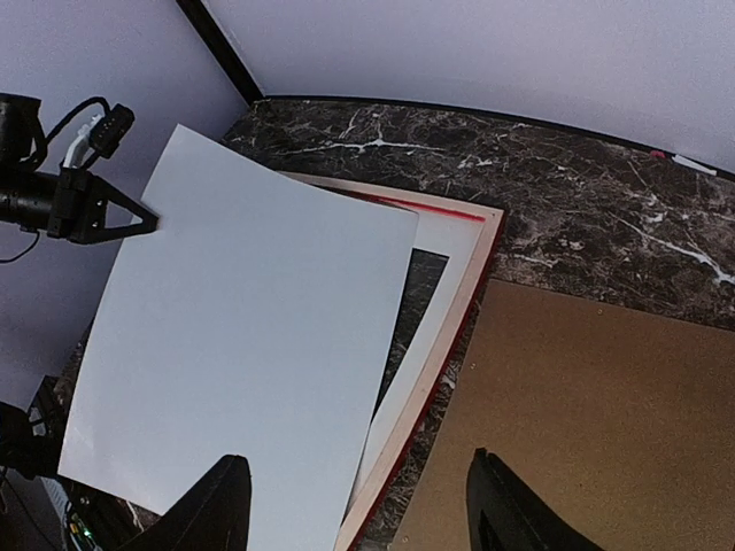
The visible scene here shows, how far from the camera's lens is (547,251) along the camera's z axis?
0.372 m

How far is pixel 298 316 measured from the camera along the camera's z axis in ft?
1.236

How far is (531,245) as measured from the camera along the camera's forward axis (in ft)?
1.257

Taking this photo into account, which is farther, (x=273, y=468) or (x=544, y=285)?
(x=544, y=285)

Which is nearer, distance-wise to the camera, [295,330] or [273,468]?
[273,468]

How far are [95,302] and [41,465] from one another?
33.7 cm

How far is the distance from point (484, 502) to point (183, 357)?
323 millimetres

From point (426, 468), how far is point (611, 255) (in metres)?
0.275

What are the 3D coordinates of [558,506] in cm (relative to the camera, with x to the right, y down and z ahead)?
(16.4, 18.8, 25.4)

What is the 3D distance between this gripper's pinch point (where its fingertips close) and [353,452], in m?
0.258

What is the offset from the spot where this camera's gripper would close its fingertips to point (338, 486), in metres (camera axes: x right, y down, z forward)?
(-0.017, 0.132, 0.219)

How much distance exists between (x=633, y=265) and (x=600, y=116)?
0.700 feet

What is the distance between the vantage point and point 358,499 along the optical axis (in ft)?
1.014

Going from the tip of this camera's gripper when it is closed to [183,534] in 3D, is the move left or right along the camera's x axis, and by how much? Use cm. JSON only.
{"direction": "left", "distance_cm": 3.2}

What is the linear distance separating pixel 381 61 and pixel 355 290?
1.232ft

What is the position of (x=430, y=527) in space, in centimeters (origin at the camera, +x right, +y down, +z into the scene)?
(6.2, 21.2, 28.3)

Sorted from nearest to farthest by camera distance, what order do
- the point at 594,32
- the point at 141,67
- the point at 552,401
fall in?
the point at 552,401 → the point at 594,32 → the point at 141,67

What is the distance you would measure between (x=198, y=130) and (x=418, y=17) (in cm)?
49.5

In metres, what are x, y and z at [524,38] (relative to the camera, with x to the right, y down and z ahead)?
(0.201, -0.286, 0.385)

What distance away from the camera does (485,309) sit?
36.3 centimetres

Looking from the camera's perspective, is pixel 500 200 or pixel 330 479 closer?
pixel 330 479

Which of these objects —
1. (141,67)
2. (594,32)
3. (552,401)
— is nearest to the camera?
(552,401)

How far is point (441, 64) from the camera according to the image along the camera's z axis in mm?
490

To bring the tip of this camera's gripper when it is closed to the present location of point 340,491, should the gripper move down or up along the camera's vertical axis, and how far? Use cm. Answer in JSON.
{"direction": "down", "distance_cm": 13.7}

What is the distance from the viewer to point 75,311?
0.608 metres

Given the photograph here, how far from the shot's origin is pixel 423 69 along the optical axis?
0.515 metres

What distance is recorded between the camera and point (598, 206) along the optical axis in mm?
373
